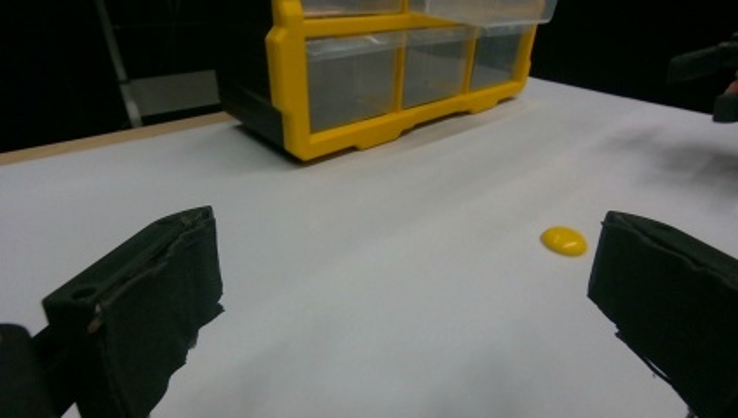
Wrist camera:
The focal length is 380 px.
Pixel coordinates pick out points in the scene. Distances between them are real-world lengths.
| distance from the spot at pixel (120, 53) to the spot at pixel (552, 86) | 1383 mm |
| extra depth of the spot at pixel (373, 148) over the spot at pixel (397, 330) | 193 mm |
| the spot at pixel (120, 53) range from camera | 1294 mm |
